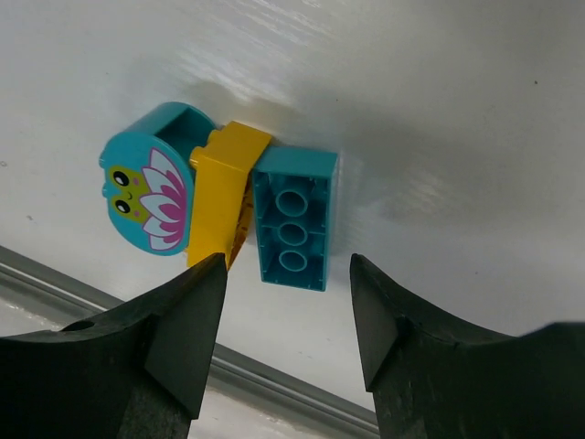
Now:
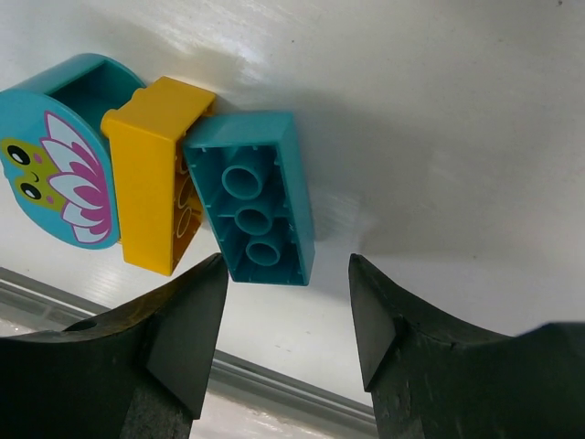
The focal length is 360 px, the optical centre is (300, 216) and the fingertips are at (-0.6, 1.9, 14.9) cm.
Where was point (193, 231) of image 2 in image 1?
[240, 244]
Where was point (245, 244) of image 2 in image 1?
[279, 251]
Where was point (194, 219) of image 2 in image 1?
[241, 235]
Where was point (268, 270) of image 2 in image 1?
[293, 274]
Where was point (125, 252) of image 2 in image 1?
[189, 259]
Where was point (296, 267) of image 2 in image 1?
[319, 275]
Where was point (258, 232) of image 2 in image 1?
[294, 243]
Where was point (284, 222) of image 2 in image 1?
[318, 238]
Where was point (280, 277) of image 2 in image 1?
[302, 282]
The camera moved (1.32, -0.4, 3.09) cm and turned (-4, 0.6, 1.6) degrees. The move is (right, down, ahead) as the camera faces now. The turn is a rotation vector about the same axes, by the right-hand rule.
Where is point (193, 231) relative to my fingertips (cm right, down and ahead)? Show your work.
Match in image 1: (240, 244)
Lens distortion: small
Corrected for the turn = (240, 244) rotated by (4, -0.6, -1.6) degrees = (237, 221)
Disparity in x = 237 - 193 = 44 px
Pixels from centre = 237 - 300 = -63 px
Depth = (focal length × move right - pixels from centre × move ahead) / disparity = (360 × 1.32 - (-63) × 3.09) / 44 = (475.2 - (-194.67)) / 44 = 669.87 / 44 = 15.2 cm
Right of the camera = (x - centre x) × depth / focal length = (193 - 300) × 15.2 / 360 = -4.5 cm
Down from the camera = (y - centre y) × depth / focal length = (231 - 216) × 15.2 / 360 = 0.6 cm
Offset = (right, down, depth) - fingertips = (-4.5, 0.6, 15.2) - (-0.6, 1.9, 14.9) = (-3.9, -1.3, 0.3) cm
Between the fingers? maybe
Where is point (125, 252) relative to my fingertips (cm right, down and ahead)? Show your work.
Match in image 1: (189, 259)
Lens distortion: small
Corrected for the turn = (189, 259) rotated by (4, -0.6, -1.6) degrees = (186, 237)
Disparity in x = 186 - 125 = 61 px
Pixels from centre = 186 - 300 = -114 px
Depth = (focal length × move right - pixels from centre × move ahead) / disparity = (360 × 1.32 - (-114) × 3.09) / 61 = (475.2 - (-352.26)) / 61 = 827.46 / 61 = 13.6 cm
Right of the camera = (x - centre x) × depth / focal length = (125 - 300) × 13.6 / 360 = -6.6 cm
Down from the camera = (y - centre y) × depth / focal length = (252 - 216) × 13.6 / 360 = 1.4 cm
Offset = (right, down, depth) - fingertips = (-6.6, 1.4, 13.6) - (-0.6, 1.9, 14.9) = (-6.0, -0.5, -1.3) cm
Between the fingers? no
